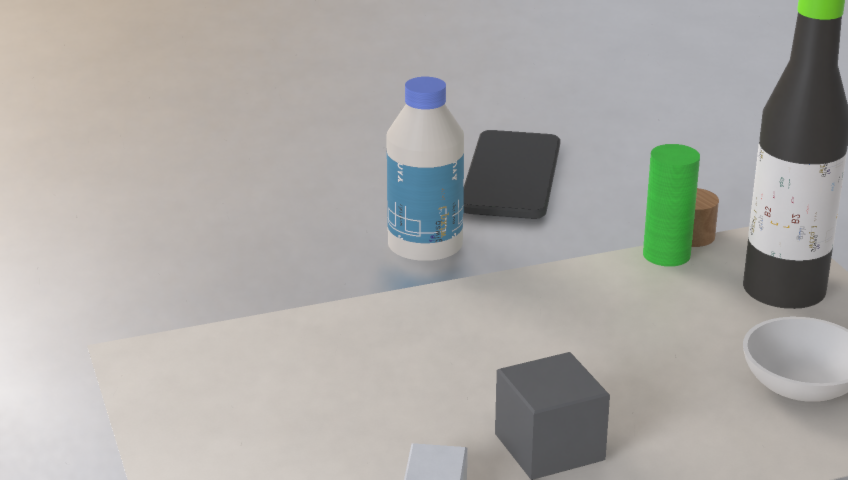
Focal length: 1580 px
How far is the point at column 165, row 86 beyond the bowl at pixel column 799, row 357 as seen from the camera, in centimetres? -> Approx. 41.2 cm
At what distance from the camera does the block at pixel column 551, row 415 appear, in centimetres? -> Approx. 93.9 cm
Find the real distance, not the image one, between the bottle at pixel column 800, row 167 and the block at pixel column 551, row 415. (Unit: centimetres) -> Approx. 27.5 cm
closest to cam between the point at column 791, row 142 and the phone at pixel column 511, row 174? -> The point at column 791, row 142
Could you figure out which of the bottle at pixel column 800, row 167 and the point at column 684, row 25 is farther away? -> The point at column 684, row 25
